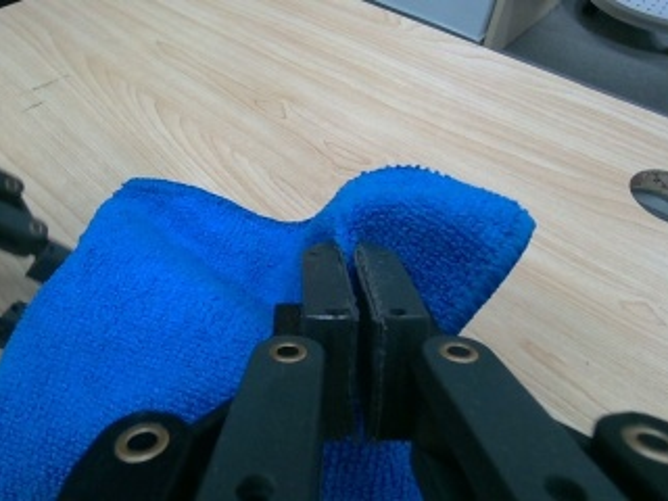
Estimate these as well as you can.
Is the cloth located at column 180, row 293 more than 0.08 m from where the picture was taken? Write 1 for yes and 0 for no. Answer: 1
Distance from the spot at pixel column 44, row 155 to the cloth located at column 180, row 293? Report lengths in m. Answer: 0.235 m
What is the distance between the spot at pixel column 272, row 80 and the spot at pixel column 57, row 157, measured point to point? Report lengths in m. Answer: 0.165 m
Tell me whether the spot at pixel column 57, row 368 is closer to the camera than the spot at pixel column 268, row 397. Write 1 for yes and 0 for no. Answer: 0
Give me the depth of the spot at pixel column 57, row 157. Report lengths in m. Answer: 0.288 m
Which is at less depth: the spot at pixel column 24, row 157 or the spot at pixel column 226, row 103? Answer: the spot at pixel column 24, row 157
